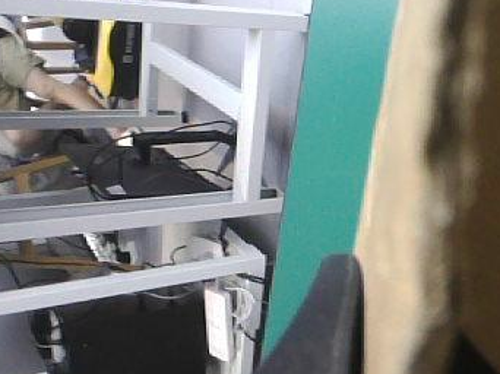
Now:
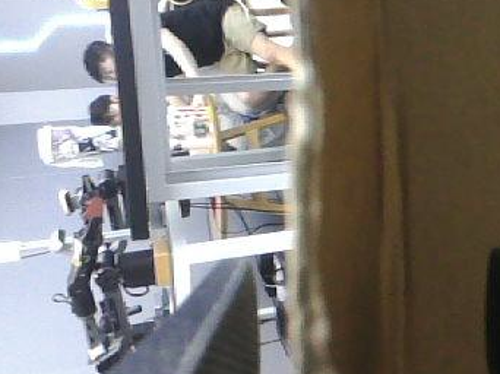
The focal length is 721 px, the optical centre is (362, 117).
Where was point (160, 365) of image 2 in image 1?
on the gripper
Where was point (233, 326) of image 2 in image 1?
on the gripper
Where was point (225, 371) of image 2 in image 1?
on the gripper
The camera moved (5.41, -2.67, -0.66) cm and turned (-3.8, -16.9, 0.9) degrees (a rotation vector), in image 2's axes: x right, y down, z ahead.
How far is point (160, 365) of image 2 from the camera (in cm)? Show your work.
In image 1: it moves with the camera, so can't triangulate
Depth by eye ≈ 8.4 cm
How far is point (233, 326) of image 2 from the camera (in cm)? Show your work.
In image 1: it moves with the camera, so can't triangulate
Depth by eye ≈ 10.0 cm
